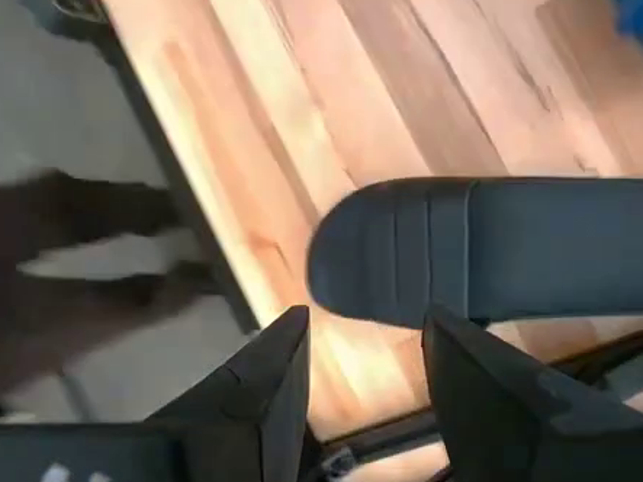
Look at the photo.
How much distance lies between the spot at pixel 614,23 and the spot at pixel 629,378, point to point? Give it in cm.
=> 20.9
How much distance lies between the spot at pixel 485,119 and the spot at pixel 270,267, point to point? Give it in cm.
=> 19.6
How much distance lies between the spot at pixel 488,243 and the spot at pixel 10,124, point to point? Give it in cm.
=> 184.5
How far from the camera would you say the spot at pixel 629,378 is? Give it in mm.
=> 278
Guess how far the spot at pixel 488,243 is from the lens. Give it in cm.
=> 30.1
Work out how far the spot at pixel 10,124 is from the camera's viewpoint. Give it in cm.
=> 164.7
